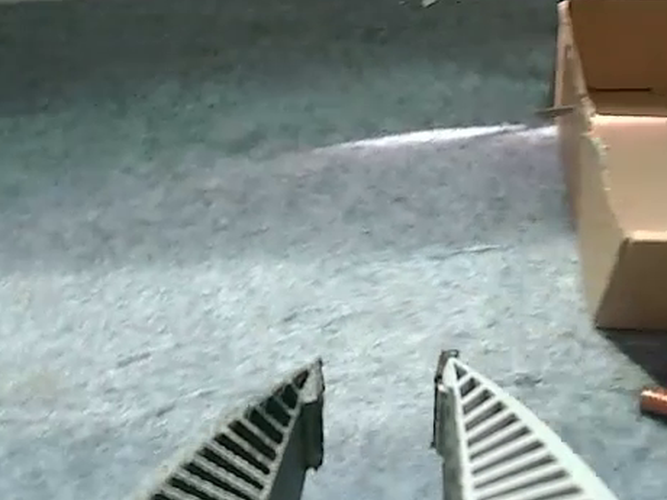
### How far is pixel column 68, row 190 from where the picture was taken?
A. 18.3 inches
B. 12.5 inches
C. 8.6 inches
B. 12.5 inches

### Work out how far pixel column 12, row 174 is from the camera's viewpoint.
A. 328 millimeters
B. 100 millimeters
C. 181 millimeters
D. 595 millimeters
A. 328 millimeters

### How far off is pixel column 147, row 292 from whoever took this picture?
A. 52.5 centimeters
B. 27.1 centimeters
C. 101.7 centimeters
B. 27.1 centimeters

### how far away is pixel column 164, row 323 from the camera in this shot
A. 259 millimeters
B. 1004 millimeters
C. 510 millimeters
A. 259 millimeters

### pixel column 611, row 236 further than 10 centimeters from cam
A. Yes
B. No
A. Yes

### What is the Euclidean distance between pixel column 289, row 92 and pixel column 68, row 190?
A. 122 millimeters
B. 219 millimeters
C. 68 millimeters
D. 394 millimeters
A. 122 millimeters

